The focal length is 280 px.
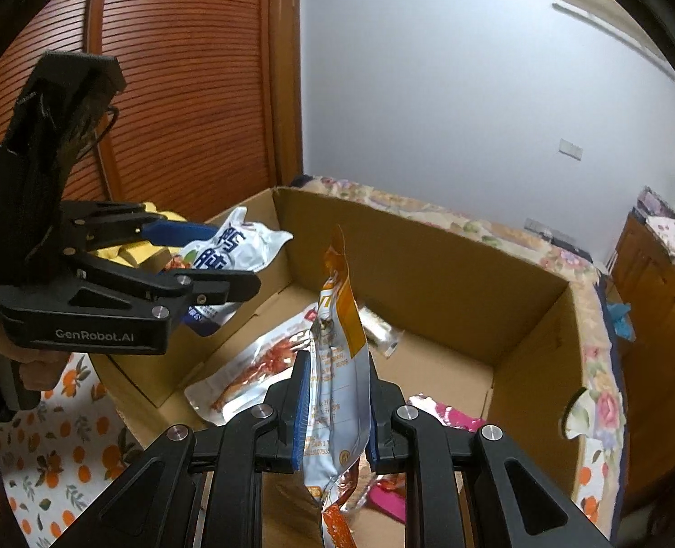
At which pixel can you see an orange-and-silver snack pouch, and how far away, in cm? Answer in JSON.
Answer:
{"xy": [340, 348], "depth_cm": 10.1}

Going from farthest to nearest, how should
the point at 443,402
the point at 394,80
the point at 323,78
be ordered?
the point at 323,78
the point at 394,80
the point at 443,402

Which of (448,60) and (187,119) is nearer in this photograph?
(187,119)

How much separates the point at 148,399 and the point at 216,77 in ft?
3.247

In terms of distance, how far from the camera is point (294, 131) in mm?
1905

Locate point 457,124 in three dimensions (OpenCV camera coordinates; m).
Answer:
(0.764, -0.958, 1.477)

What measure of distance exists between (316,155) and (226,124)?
1.352m

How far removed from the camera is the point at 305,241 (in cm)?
30.0

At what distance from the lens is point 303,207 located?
0.915 feet

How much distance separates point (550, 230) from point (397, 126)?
1279 mm

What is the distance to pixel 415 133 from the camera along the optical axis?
1656mm

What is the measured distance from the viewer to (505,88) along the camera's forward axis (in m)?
1.172

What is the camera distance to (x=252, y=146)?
1.020 metres

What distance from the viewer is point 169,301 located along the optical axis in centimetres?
9.9

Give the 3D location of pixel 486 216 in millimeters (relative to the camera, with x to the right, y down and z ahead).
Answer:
(1041, -407, 1728)

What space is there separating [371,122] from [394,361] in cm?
189.7

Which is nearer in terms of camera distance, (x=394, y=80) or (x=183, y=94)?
(x=183, y=94)

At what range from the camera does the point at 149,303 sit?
0.285ft
